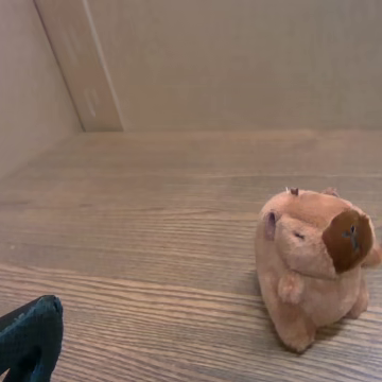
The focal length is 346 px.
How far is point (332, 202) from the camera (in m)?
0.230
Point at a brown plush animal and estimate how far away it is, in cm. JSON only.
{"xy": [313, 263], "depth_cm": 21.5}
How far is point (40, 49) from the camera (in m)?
0.629
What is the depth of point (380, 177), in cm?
43.9
